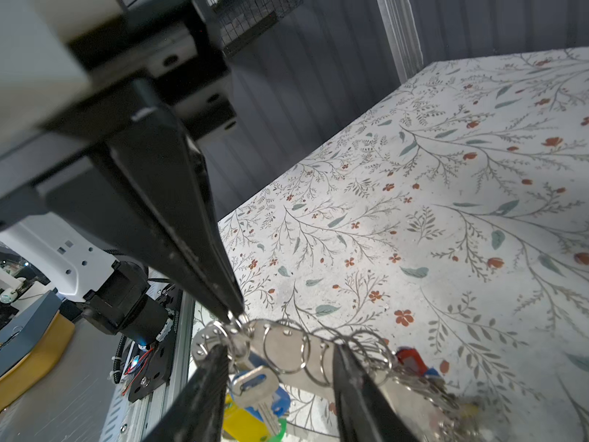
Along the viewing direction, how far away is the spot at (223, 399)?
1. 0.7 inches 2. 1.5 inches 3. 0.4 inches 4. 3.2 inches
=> 4
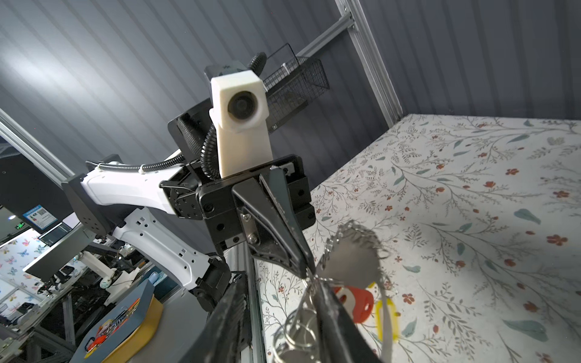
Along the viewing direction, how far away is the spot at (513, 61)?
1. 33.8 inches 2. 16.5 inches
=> 2
